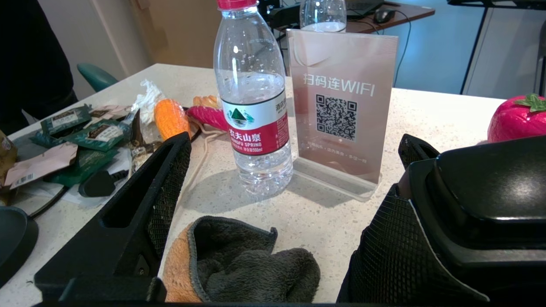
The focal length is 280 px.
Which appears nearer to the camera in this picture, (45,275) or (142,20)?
(45,275)

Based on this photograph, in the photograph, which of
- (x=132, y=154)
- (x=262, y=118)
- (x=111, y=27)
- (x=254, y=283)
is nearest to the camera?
(x=254, y=283)

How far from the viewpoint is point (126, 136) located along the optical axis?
1.381 feet

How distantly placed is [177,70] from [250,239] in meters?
0.576

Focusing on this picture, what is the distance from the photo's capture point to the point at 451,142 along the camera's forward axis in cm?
35.2

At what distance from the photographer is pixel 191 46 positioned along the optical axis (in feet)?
7.636

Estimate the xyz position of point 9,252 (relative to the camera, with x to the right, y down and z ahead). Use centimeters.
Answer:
(-26.1, 9.8, 27.5)

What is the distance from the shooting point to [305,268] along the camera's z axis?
225 millimetres

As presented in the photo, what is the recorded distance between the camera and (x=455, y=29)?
1.327 meters

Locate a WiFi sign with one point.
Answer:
[339,105]

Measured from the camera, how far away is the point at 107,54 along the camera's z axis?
175.4 centimetres

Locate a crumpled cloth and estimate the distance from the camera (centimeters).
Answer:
[241,265], 21.8 centimeters

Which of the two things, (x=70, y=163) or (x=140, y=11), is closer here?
(x=70, y=163)

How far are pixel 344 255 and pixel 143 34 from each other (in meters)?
2.145

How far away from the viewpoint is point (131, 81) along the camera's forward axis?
2.256ft

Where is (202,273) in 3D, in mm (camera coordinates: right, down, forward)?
(-53, 90, 209)

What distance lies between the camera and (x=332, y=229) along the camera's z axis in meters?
0.271

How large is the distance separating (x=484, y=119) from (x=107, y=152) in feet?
1.727

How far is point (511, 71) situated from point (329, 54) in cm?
154.3
